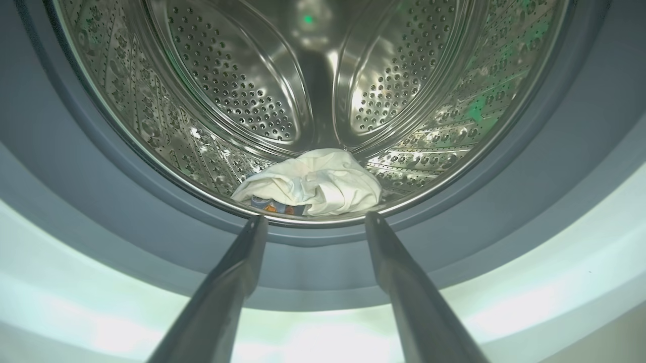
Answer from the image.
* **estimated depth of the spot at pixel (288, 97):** 43.2 centimetres
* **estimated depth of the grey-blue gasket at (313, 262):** 19.4 centimetres
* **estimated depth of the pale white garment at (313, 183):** 25.3 centimetres
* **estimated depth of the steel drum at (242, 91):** 42.1 centimetres
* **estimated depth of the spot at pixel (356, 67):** 40.8 centimetres
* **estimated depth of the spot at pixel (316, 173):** 26.6 centimetres
